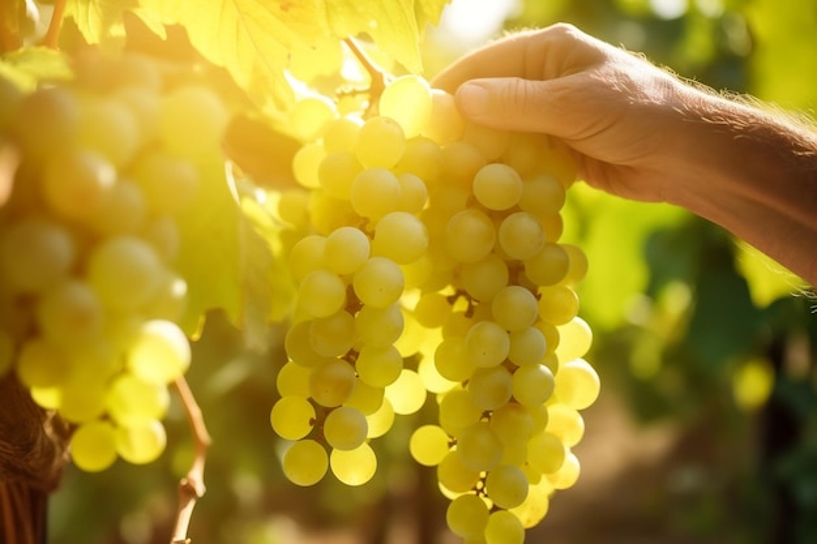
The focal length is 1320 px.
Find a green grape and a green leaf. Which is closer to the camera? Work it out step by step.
Green grape: pixel (124, 272), depth ≈ 36.1 cm
Green leaf: pixel (223, 258), depth ≈ 42.1 cm
Depths: 36.1 < 42.1
Closer to the camera: green grape
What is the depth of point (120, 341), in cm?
37.3
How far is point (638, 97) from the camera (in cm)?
57.2
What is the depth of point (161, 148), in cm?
38.5
